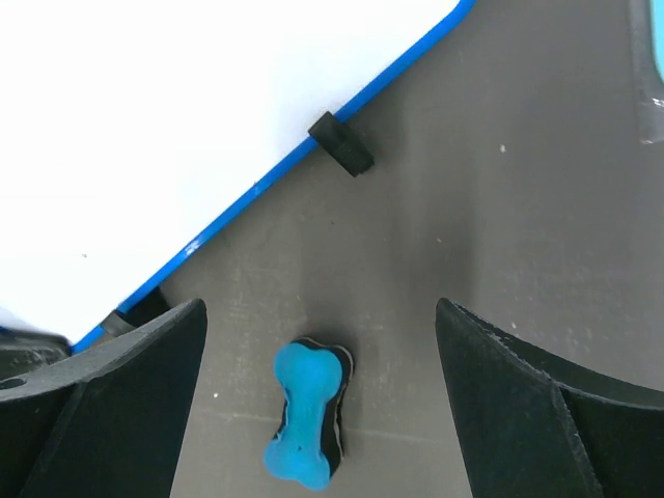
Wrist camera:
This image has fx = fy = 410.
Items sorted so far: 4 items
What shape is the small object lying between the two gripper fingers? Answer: It is shaped like a bone, with rounded, wider ends and a narrower middle.
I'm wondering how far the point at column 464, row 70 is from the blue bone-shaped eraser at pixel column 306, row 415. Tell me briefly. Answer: Looks like 184 mm.
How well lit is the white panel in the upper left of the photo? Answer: Very bright, almost overexposed
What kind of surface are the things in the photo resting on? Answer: They are on a plain dark grey surface with a few small pale specks.
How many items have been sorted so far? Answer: So far, 4 items have been sorted.
